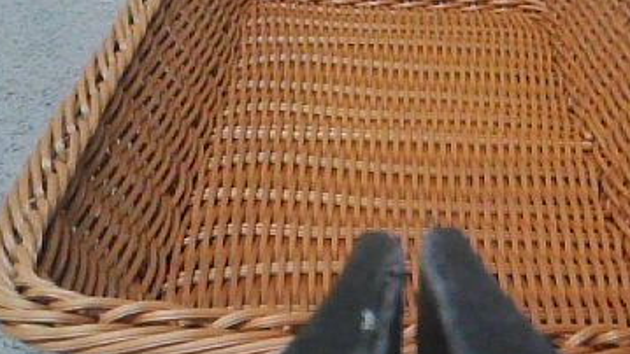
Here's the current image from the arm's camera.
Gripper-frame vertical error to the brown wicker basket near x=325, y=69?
down by 7.0 cm
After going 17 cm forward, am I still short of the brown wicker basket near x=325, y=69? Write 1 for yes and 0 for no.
1
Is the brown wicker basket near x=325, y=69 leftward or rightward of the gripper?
left
